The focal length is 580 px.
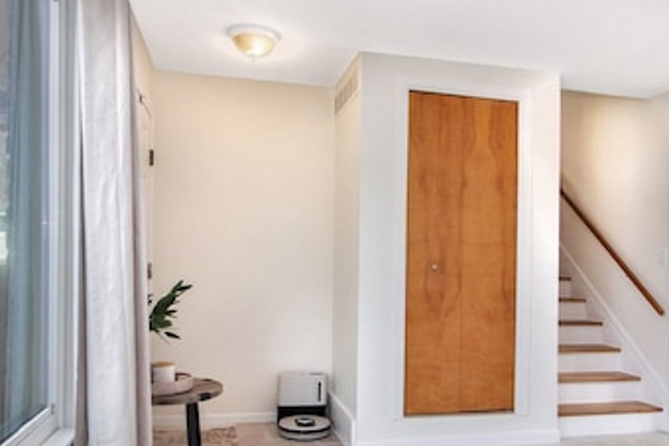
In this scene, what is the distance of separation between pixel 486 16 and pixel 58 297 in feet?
7.87

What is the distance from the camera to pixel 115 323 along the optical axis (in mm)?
1880

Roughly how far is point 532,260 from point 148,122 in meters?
2.60

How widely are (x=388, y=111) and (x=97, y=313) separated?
7.38 feet

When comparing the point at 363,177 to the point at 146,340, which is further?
the point at 363,177

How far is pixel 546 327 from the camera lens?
368 cm

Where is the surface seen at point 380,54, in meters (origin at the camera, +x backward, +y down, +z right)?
(-3.60, -1.01, 0.29)

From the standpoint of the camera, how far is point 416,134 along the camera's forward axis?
142 inches

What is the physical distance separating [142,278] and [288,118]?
2.50 metres

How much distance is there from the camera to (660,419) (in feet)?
12.6

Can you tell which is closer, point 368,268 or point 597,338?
point 368,268

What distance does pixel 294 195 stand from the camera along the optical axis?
4311 millimetres

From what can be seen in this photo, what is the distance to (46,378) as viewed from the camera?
1932 millimetres

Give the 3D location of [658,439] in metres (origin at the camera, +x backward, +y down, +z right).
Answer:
(-3.66, 1.45, 2.18)

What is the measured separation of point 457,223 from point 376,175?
23.2 inches

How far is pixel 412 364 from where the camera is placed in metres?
3.50

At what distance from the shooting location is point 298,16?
3.17 m

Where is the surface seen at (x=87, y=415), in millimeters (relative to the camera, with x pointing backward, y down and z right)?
(-1876, 617, -778)

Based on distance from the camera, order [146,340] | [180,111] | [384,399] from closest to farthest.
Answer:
[146,340] < [384,399] < [180,111]

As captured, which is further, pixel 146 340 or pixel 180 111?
pixel 180 111

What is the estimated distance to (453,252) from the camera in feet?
11.8

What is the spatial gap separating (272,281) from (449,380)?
147 cm

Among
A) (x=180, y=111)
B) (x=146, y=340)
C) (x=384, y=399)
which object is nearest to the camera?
(x=146, y=340)
